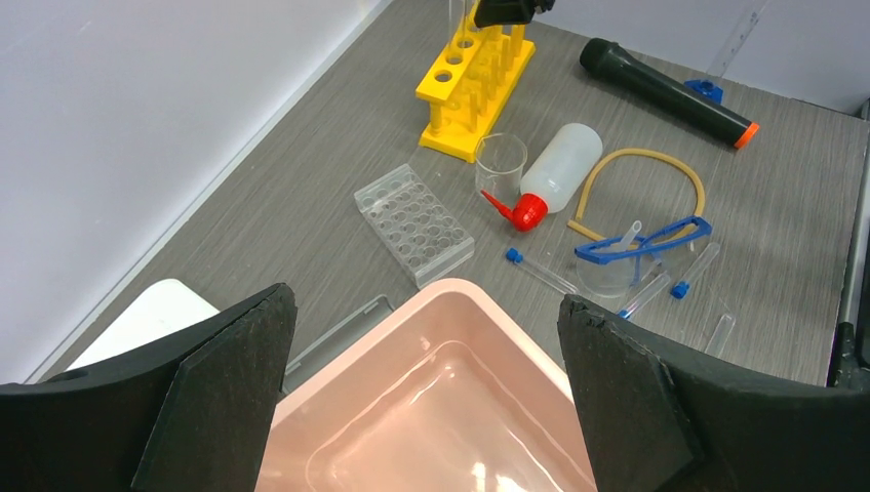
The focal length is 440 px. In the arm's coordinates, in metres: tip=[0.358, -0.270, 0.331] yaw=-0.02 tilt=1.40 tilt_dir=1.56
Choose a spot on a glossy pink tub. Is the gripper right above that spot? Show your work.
Glossy pink tub: at (436, 412)
Going straight down, the gripper lands at: (456, 431)
Gap right in the picture ~ -0.018 m
Gap up in the picture ~ 0.017 m
Picture right, in the arm's axes = (cos(yaw), sin(yaw)) = (cos(-0.02), sin(-0.02)) = (1.000, -0.020)
Picture up, in the arm's axes = (-sin(yaw), cos(yaw)) = (0.020, 1.000)
Move = gap right * picture right + gap up * picture up = -0.018 * (1.000, -0.020) + 0.017 * (0.020, 1.000) = (-0.018, 0.017) m
Target = tip + move = (0.358, -0.270) + (-0.018, 0.017) = (0.340, -0.253) m
Length of the move = sqrt((-0.018)**2 + 0.017**2) = 0.025 m
Lined up (within 0.02 m)? 0.025 >= 0.02, so no
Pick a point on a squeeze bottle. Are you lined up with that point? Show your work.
Squeeze bottle: at (557, 173)
Going straight down, the gripper lands at: (456, 431)
Gap right in the picture ~ 0.124 m
Gap up in the picture ~ 0.260 m
Picture right, in the arm's axes = (cos(yaw), sin(yaw)) = (cos(-0.02), sin(-0.02)) = (1.000, -0.020)
Picture up, in the arm's axes = (-sin(yaw), cos(yaw)) = (0.020, 1.000)
Move = gap right * picture right + gap up * picture up = 0.124 * (1.000, -0.020) + 0.260 * (0.020, 1.000) = (0.129, 0.258) m
Target = tip + move = (0.358, -0.270) + (0.129, 0.258) = (0.487, -0.012) m
Length of the move = sqrt(0.129**2 + 0.258**2) = 0.288 m
Lined up (within 0.02 m)? 0.288 >= 0.02, so no
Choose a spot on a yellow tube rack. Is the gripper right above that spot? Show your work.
Yellow tube rack: at (466, 86)
Going straight down, the gripper lands at: (456, 431)
Gap right in the picture ~ 0.027 m
Gap up in the picture ~ 0.381 m
Picture right, in the arm's axes = (cos(yaw), sin(yaw)) = (cos(-0.02), sin(-0.02)) = (1.000, -0.020)
Picture up, in the arm's axes = (-sin(yaw), cos(yaw)) = (0.020, 1.000)
Move = gap right * picture right + gap up * picture up = 0.027 * (1.000, -0.020) + 0.381 * (0.020, 1.000) = (0.035, 0.380) m
Target = tip + move = (0.358, -0.270) + (0.035, 0.380) = (0.393, 0.110) m
Length of the move = sqrt(0.035**2 + 0.380**2) = 0.382 m
Lined up (within 0.02 m)? 0.382 >= 0.02, so no
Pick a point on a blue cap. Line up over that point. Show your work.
Blue cap: at (680, 289)
Going straight down, the gripper lands at: (456, 431)
Gap right in the picture ~ 0.242 m
Gap up in the picture ~ 0.134 m
Picture right, in the arm's axes = (cos(yaw), sin(yaw)) = (cos(-0.02), sin(-0.02)) = (1.000, -0.020)
Picture up, in the arm's axes = (-sin(yaw), cos(yaw)) = (0.020, 1.000)
Move = gap right * picture right + gap up * picture up = 0.242 * (1.000, -0.020) + 0.134 * (0.020, 1.000) = (0.245, 0.129) m
Target = tip + move = (0.358, -0.270) + (0.245, 0.129) = (0.603, -0.141) m
Length of the move = sqrt(0.245**2 + 0.129**2) = 0.277 m
Lined up before moving (within 0.02 m)? 0.277 >= 0.02, so no
